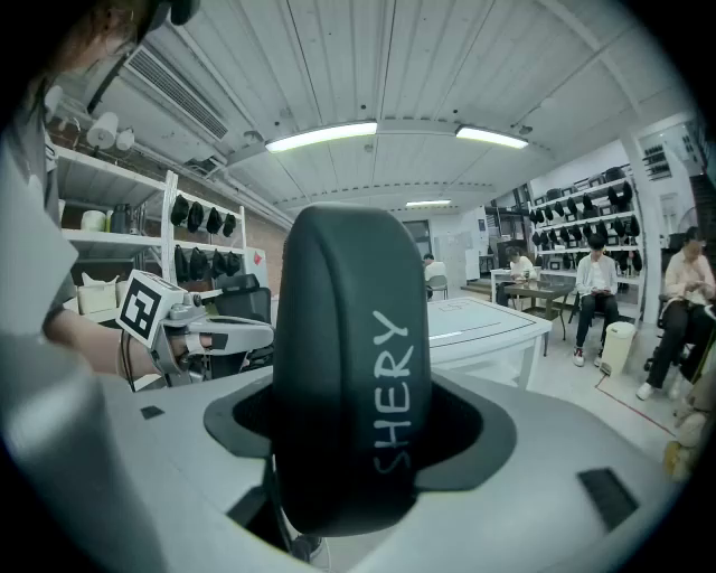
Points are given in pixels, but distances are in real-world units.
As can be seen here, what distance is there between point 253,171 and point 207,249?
74.06 inches

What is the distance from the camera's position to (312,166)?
2471mm

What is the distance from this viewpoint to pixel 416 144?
6.906 ft

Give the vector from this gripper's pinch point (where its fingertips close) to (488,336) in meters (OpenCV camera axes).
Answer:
(0.425, 0.114, 0.341)

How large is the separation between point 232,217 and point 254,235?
1.734 metres

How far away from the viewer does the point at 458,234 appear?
4.885 m

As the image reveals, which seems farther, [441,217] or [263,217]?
[441,217]

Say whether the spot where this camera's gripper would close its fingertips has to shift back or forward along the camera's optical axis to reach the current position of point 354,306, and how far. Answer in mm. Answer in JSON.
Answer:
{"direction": "back", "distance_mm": 40}

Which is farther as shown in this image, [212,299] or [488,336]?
[212,299]

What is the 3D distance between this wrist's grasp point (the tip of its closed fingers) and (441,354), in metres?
0.429

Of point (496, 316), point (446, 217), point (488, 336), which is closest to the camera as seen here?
point (488, 336)

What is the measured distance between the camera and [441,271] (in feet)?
10.918

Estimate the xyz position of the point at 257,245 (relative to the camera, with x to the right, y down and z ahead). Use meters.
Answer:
(-2.031, -0.783, 3.094)

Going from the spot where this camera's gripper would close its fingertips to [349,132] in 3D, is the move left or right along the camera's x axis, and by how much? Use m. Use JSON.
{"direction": "left", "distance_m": 0.079}

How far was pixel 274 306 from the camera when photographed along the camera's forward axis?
2585 millimetres

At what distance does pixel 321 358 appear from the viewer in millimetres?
66

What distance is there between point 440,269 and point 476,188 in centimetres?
247.3

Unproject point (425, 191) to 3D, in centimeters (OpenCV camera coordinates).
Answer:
(160.8, -218.6, 354.6)

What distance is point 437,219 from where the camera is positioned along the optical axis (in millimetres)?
4904

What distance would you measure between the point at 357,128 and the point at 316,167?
1.434 m

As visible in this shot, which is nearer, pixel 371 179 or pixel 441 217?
pixel 371 179

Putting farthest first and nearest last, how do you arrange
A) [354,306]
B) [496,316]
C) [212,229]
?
[212,229] → [496,316] → [354,306]

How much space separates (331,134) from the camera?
55.73 inches

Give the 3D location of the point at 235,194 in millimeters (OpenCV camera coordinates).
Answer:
(-1890, -1392, 2086)

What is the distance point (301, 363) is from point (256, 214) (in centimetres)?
403.6

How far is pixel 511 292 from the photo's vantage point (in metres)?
1.607

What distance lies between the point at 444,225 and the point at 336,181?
369.2 cm
